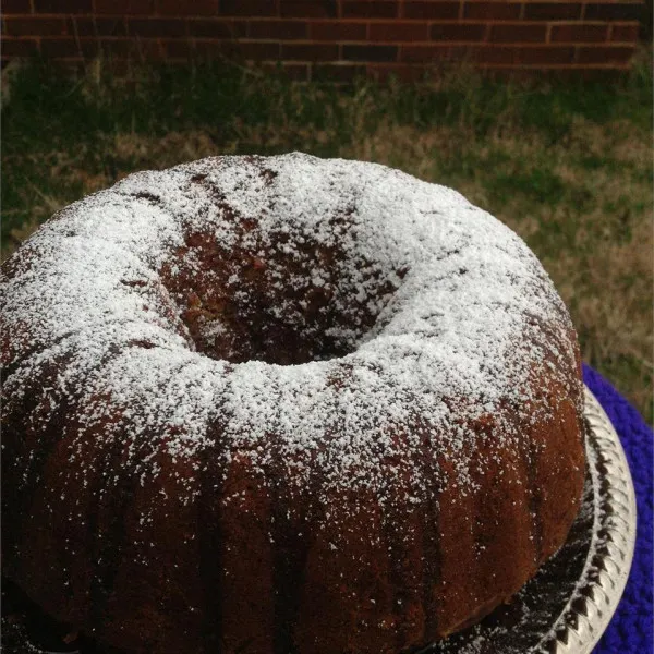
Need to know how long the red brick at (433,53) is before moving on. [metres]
roughly 0.21 meters
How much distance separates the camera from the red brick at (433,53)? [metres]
roughly 4.14 meters
